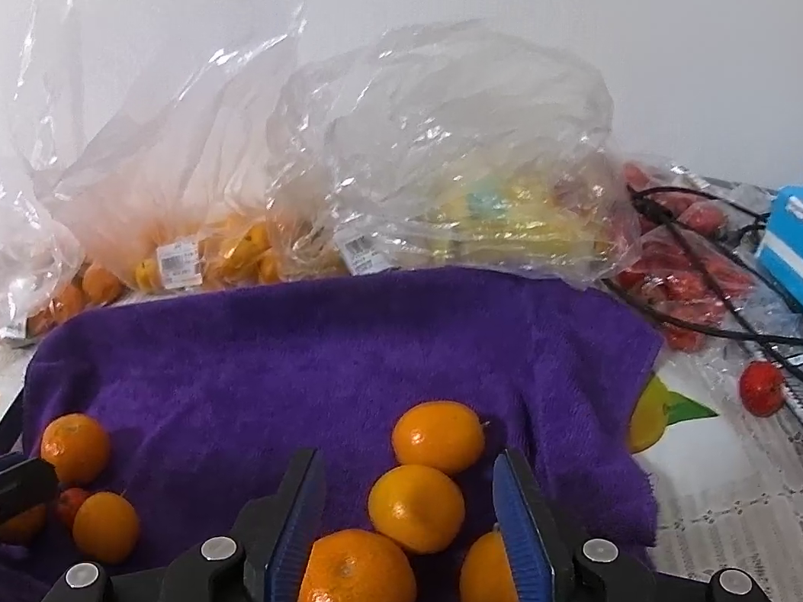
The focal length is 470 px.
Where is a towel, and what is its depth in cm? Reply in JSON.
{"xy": [207, 391], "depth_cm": 25.5}
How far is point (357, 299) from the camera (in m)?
0.263
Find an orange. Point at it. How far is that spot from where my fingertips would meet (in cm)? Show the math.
Where the fingertips would meet: at (412, 471), depth ~ 12.9 cm
Orange: at (415, 505), depth ~ 15.3 cm
Forward = object depth - fingertip depth = 15.3 - 12.9 = 2.4 cm
Right of the fingertips ~ 0.1 cm
Down from the fingertips ~ 1.9 cm
Straight-line distance = sqrt(forward**2 + right**2 + down**2) = sqrt(2.4**2 + 0.1**2 + 1.9**2) = 3.1 cm
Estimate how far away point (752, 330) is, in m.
0.198
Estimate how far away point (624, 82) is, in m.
0.329
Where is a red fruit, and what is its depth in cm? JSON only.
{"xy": [762, 384], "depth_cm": 18.0}
